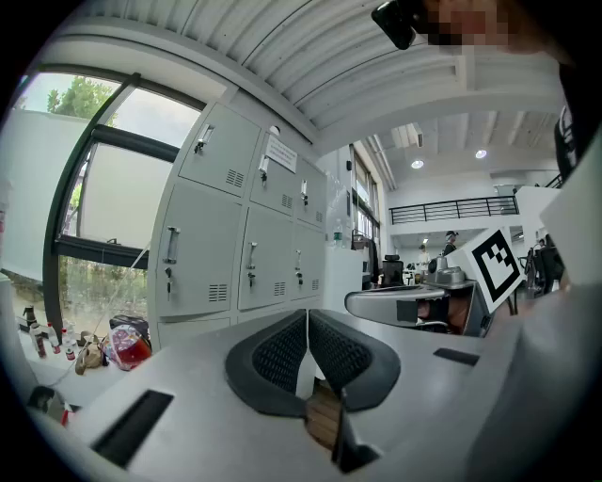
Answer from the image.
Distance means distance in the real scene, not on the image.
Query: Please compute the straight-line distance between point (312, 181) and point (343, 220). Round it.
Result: About 0.50m
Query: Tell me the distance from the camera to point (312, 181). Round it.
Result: About 0.91m
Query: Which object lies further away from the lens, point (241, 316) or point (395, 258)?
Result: Point (395, 258)
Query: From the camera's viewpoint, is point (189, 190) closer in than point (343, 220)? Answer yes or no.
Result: Yes
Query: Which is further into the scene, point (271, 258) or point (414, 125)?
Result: Point (414, 125)
